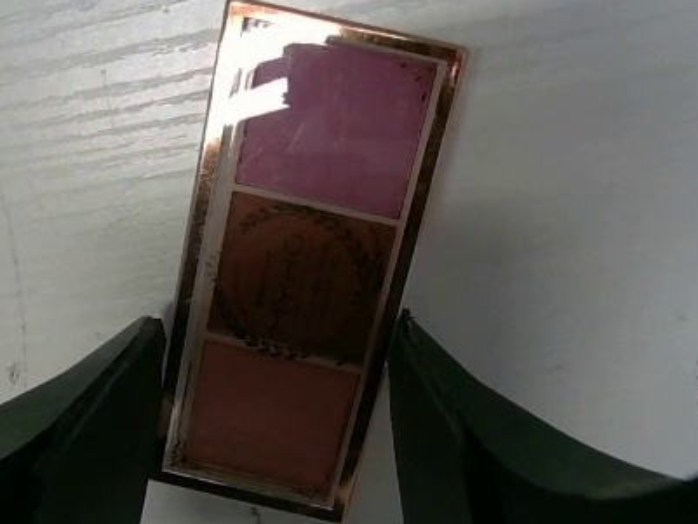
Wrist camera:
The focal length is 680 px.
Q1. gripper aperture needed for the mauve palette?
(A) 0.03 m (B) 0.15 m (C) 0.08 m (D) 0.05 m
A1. D

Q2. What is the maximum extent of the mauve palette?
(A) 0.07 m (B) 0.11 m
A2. B

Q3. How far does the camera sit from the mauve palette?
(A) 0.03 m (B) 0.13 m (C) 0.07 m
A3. B

